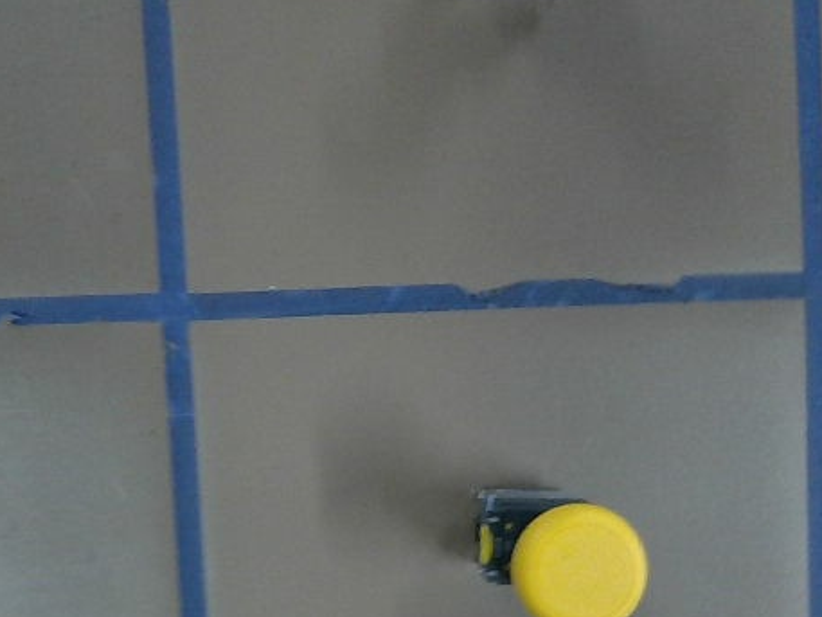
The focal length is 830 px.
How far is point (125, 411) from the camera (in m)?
0.304
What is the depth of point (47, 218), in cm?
29.9
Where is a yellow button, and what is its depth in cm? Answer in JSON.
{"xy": [580, 556], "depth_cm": 24.1}
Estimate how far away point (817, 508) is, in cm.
31.3
